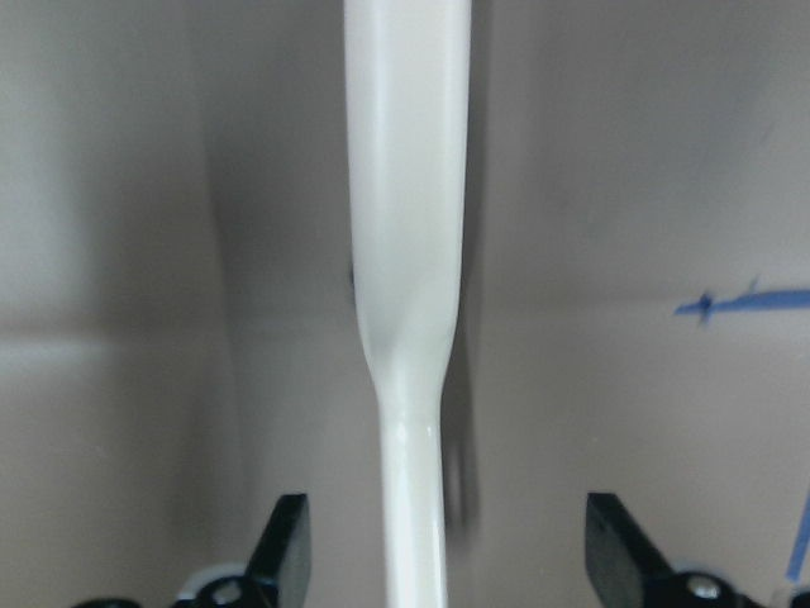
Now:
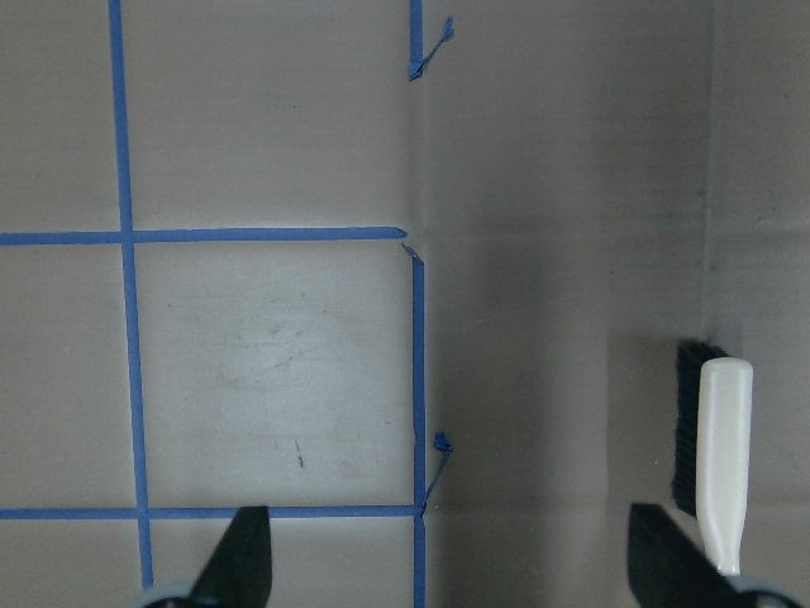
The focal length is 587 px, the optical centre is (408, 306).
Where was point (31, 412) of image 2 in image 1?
out of view
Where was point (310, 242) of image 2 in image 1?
out of view
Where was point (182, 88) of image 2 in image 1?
out of view
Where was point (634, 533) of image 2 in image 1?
on the gripper
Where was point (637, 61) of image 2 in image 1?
out of view
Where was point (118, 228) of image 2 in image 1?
out of view
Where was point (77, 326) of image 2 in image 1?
out of view
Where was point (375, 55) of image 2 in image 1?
out of view
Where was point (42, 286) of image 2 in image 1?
out of view
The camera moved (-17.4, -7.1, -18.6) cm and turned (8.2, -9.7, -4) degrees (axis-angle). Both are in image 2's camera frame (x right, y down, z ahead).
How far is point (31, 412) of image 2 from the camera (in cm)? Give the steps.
In image 1: out of view, so can't triangulate
Depth ≈ 49.8 cm
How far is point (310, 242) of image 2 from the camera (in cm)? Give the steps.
In image 1: out of view, so can't triangulate
Depth ≈ 48.5 cm
